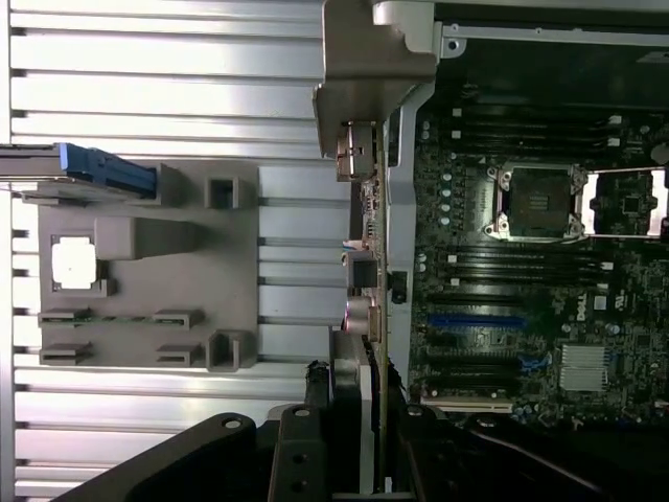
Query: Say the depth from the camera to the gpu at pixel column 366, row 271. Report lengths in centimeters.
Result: Its depth is about 13 centimetres.
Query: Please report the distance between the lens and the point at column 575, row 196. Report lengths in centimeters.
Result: I'd estimate 39 centimetres.
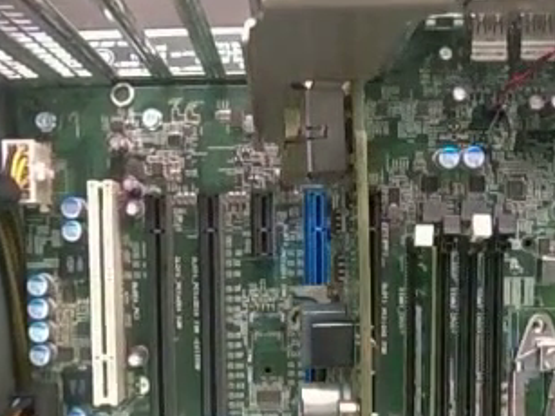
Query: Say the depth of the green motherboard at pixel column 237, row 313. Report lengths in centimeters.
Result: Its depth is about 28 centimetres.
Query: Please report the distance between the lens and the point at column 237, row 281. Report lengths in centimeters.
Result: I'd estimate 28 centimetres.
